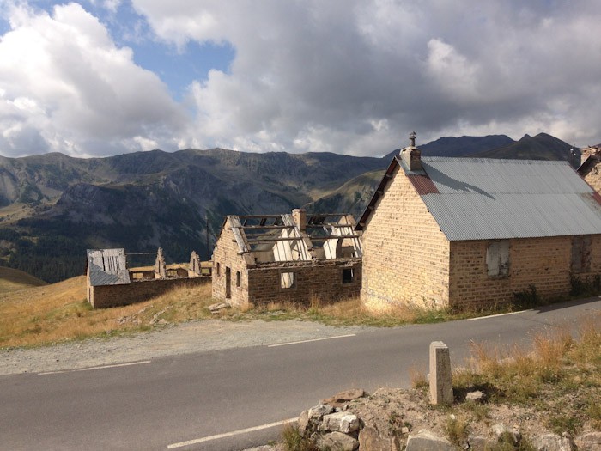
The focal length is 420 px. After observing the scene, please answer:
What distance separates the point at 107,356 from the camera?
500 inches

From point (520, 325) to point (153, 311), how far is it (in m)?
23.6

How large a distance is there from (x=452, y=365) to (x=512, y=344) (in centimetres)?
279

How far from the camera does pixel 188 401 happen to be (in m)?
8.69

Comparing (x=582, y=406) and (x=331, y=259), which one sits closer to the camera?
(x=582, y=406)

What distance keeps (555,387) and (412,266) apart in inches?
413

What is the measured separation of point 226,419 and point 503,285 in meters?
12.9

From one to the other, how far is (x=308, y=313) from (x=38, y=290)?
5305 centimetres

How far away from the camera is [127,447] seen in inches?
275

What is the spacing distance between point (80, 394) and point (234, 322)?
370 inches

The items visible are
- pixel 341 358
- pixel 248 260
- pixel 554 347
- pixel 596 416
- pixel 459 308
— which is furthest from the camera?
pixel 248 260

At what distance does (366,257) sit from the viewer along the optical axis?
21938mm

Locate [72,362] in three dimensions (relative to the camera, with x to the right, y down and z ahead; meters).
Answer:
(-6.66, 3.99, 12.38)

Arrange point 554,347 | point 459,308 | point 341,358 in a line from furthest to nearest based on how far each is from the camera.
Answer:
point 459,308 → point 341,358 → point 554,347

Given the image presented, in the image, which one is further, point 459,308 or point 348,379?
point 459,308

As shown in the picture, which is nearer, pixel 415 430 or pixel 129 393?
pixel 415 430

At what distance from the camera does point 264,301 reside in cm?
2306

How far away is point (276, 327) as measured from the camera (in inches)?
647

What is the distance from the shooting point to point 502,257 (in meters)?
16.8

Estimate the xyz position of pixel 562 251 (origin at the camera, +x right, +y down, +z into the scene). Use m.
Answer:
(11.04, 1.08, 17.83)

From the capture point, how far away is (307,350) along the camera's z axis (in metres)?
12.1

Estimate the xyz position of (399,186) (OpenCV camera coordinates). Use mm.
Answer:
(4518, -1760, 19297)

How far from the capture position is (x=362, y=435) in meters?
6.63
